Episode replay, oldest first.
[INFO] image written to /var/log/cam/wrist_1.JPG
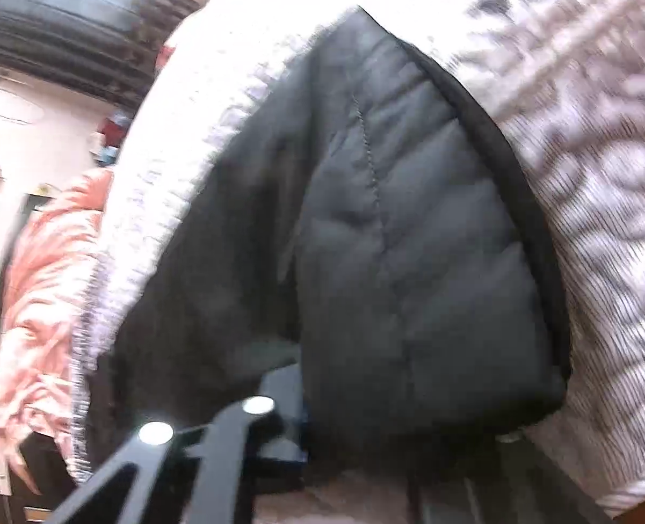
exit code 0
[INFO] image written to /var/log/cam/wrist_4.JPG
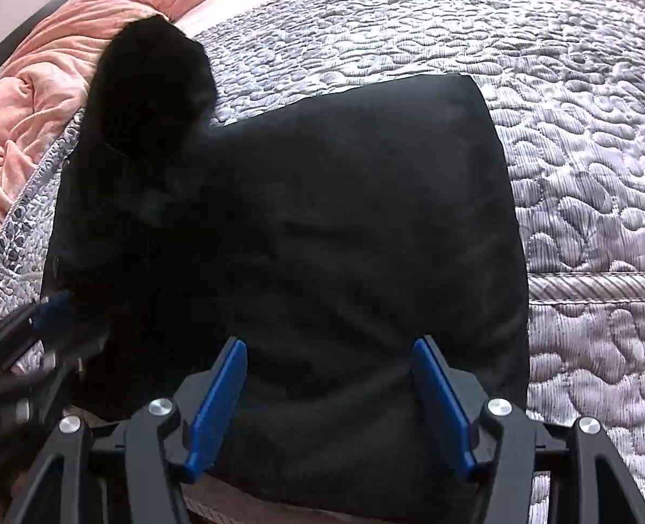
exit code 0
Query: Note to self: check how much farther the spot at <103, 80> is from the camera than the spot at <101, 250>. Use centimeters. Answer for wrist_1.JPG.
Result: 146 centimeters more distance.
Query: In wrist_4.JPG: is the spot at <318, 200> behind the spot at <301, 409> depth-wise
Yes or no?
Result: Yes.
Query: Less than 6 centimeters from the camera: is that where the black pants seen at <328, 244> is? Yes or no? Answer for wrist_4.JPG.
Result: No.
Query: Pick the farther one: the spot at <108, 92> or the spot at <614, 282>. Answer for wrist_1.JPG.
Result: The spot at <108, 92> is farther.
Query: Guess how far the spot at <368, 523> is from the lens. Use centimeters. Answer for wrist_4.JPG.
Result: Estimated at 13 centimeters.
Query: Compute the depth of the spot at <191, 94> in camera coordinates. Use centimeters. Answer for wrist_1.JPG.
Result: The camera is 44 centimeters from the spot at <191, 94>.
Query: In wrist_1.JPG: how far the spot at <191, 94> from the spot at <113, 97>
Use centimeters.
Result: About 307 centimeters, straight-line.
